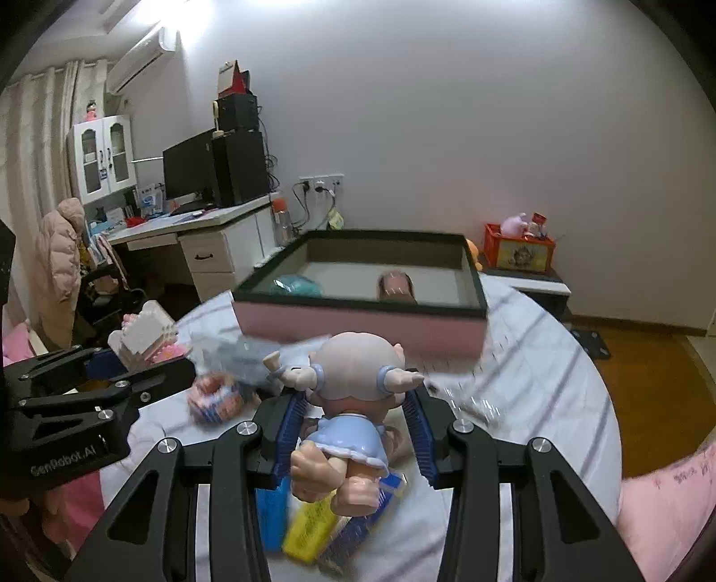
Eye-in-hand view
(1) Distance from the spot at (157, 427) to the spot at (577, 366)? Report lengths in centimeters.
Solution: 43.0
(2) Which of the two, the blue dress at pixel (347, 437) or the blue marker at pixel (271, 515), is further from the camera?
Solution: blue marker
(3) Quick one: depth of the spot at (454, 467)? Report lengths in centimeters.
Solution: 6.4
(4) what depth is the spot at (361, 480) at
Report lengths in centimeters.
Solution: 7.9
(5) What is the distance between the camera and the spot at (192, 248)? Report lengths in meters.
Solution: 1.110
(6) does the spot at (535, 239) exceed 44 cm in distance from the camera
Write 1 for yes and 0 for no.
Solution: 1
